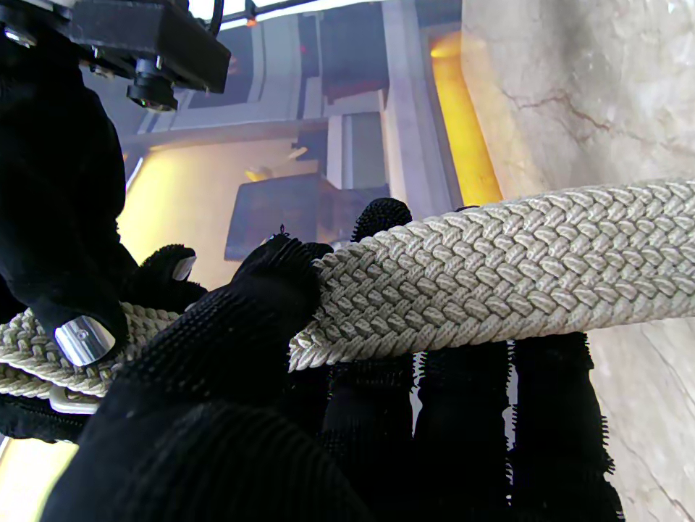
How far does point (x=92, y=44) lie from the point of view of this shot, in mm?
Roughly 143 millimeters.
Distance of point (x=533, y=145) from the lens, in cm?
Roughly 45.5 centimeters.
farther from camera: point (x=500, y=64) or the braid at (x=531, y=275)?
Point (x=500, y=64).
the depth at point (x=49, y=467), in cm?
Roughly 43.5 centimeters.
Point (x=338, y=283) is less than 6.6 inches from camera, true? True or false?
True.
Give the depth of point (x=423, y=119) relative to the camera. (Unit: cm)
Roughly 73.6 centimeters.
